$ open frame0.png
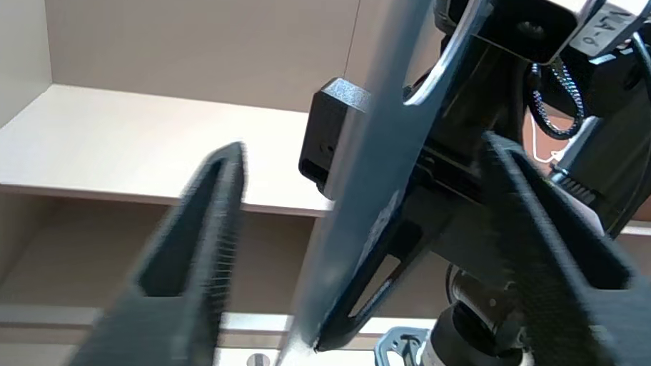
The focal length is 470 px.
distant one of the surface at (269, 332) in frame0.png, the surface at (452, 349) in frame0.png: The surface at (269, 332) in frame0.png.
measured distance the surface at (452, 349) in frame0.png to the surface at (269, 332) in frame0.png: 62.1 centimetres.
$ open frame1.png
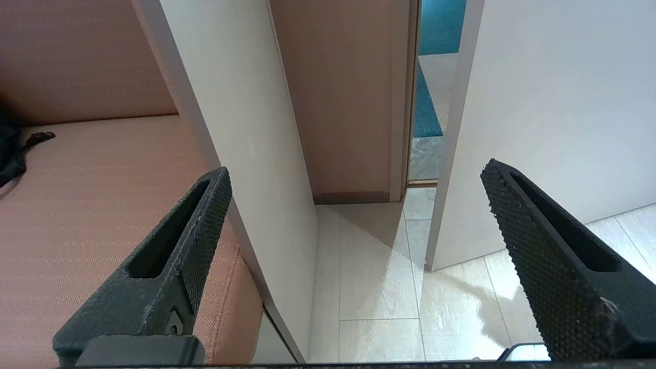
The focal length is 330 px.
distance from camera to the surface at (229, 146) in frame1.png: 44.8 centimetres.
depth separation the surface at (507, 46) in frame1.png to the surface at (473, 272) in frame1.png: 34.9 centimetres.
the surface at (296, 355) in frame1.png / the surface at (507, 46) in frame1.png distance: 70.6 centimetres.
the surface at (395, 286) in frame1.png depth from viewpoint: 82.7 centimetres.
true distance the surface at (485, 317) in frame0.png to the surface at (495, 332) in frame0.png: 1.7 centimetres.
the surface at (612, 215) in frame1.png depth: 87.2 centimetres.
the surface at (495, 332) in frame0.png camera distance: 39.7 centimetres.
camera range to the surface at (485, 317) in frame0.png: 39.4 centimetres.
